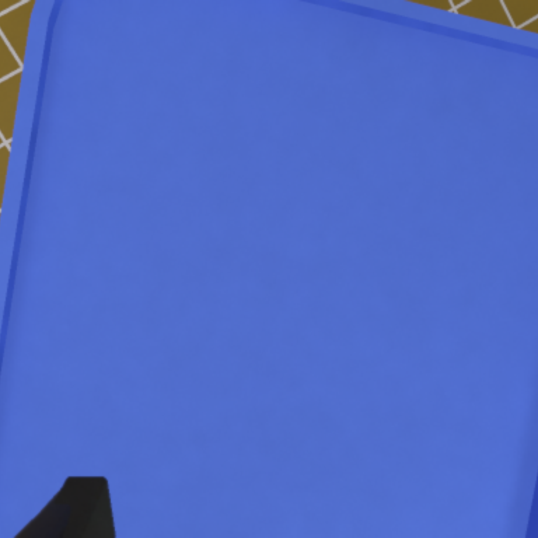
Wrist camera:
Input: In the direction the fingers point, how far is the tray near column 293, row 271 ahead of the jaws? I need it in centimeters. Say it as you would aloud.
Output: twelve centimetres
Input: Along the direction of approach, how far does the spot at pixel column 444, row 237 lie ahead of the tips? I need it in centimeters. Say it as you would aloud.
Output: thirteen centimetres
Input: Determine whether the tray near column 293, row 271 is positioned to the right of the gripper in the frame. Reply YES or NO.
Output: NO
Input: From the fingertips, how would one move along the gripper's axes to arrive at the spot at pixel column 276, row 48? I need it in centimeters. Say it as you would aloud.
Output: left three centimetres; up seven centimetres; forward fourteen centimetres
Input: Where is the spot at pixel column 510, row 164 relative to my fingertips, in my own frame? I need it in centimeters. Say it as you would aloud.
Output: right six centimetres; up three centimetres; forward fifteen centimetres
